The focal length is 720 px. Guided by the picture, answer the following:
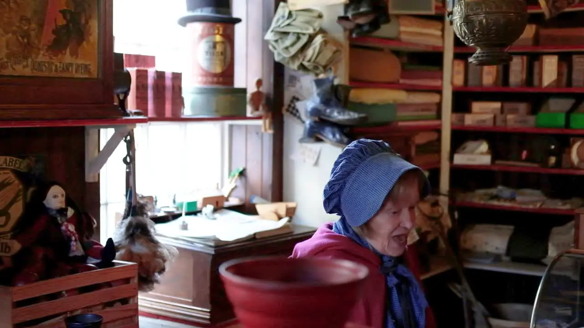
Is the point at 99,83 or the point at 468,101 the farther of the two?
the point at 468,101

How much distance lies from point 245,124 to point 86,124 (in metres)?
1.40

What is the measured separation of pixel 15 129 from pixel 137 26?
102 centimetres

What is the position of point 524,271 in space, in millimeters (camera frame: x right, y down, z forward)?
(1261, 584, 3887)

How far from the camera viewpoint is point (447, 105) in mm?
4250

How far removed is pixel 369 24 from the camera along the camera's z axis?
10.9 ft

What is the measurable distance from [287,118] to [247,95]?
242 mm

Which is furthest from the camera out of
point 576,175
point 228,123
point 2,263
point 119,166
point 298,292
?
point 576,175

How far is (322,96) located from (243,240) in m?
0.80

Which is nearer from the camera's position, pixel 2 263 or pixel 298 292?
pixel 298 292

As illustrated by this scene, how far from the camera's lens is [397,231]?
1.91 meters

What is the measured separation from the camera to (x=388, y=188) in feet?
5.98

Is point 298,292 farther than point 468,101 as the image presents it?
No

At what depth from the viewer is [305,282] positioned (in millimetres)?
1029

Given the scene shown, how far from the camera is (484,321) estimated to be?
11.6 feet

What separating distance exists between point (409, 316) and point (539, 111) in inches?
98.2

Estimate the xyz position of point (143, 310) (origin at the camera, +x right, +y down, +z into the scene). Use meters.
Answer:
(-0.59, 0.58, 2.85)

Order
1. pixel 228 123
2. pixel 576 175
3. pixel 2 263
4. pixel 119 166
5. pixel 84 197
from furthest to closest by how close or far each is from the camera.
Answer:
pixel 576 175 → pixel 228 123 → pixel 119 166 → pixel 84 197 → pixel 2 263

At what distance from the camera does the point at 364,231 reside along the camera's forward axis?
1.97 m

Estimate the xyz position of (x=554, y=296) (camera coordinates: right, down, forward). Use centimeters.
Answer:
(113, 57, 309)

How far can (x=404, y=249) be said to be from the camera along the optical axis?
196 centimetres

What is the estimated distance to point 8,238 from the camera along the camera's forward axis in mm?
2125

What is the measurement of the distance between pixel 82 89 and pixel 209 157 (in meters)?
1.34
